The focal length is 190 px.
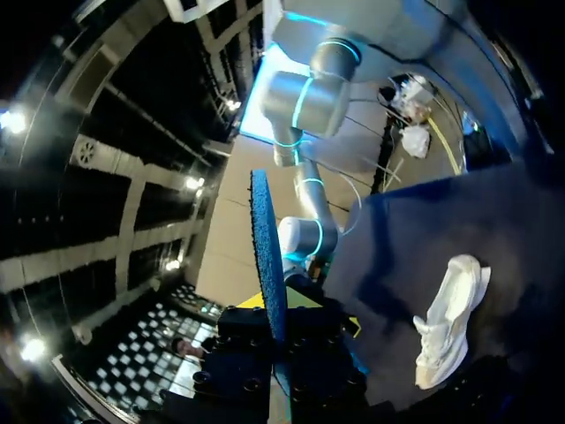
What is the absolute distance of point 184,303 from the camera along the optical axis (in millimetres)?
6099

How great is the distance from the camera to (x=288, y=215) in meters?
2.288

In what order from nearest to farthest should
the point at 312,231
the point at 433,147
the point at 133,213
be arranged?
the point at 312,231 → the point at 433,147 → the point at 133,213

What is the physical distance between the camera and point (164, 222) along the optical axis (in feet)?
18.968

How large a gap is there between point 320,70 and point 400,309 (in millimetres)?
655

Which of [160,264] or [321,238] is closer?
[321,238]

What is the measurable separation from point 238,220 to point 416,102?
2.614 m

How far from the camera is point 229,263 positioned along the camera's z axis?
2.438m

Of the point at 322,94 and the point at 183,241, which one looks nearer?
the point at 322,94

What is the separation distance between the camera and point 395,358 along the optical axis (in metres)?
0.322

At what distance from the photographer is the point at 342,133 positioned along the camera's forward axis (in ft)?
7.073

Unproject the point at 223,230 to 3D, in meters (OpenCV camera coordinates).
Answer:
(-0.748, 0.191, 2.358)

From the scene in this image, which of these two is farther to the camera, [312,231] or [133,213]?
[133,213]

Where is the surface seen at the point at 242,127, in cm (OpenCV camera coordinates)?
(-41.6, -95.4, 181.9)

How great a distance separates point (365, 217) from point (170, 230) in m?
6.776

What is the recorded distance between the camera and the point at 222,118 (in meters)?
6.261

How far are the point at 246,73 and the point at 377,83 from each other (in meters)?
5.558

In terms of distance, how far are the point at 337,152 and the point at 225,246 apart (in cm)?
188.1

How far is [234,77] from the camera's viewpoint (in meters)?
5.554

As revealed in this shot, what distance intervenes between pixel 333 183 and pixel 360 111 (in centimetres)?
116.6

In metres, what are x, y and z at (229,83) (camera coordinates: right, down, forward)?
(-1.957, -5.009, 5.539)

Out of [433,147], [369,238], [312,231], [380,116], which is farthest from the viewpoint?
[380,116]

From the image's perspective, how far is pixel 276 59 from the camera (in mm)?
1321
